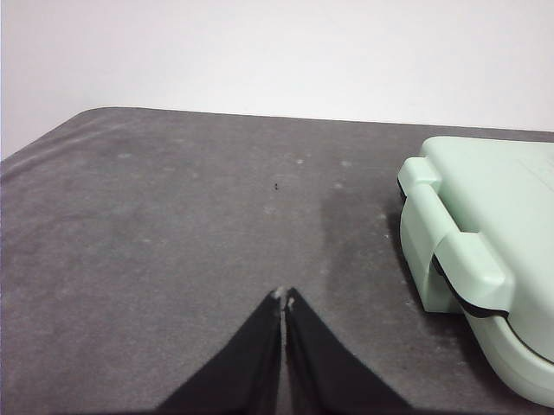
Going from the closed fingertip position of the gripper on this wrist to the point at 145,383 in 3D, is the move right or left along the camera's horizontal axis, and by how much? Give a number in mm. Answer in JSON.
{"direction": "left", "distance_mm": 84}

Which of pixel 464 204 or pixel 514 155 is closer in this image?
pixel 464 204

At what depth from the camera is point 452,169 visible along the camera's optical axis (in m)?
0.33

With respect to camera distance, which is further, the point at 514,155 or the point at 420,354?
the point at 514,155

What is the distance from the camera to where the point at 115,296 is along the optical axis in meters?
0.30

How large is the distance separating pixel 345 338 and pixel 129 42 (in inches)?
23.79

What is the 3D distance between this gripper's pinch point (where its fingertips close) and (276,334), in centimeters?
2.5

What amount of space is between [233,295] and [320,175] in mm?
239

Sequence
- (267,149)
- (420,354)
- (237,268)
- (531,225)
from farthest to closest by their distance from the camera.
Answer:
(267,149) > (237,268) > (420,354) > (531,225)

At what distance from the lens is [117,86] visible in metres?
0.69

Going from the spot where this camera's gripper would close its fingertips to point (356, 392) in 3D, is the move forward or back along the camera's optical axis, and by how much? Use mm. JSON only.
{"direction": "back", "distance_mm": 54}

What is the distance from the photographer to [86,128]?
61.4cm

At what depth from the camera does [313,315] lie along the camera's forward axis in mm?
98

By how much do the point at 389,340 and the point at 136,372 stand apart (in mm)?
169

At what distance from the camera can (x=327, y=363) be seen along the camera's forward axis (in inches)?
3.09

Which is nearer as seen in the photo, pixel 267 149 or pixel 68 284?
pixel 68 284

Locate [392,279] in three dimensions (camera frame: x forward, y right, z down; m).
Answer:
(0.333, 0.092, 0.061)

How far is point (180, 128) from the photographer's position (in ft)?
2.07

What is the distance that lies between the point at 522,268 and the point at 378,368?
4.21 inches

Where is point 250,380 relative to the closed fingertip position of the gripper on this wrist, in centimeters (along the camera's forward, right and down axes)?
(-5.0, -0.7, 0.3)

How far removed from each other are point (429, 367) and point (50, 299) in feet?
0.90

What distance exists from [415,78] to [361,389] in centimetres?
68.9

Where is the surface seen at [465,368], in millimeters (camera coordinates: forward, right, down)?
(259, 119, 106)

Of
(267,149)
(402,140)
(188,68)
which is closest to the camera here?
(267,149)

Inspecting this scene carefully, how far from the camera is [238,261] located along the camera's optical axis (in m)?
0.34

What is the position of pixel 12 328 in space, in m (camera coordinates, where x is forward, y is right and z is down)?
(0.269, -0.185, 0.082)

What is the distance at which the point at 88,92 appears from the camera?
693 millimetres
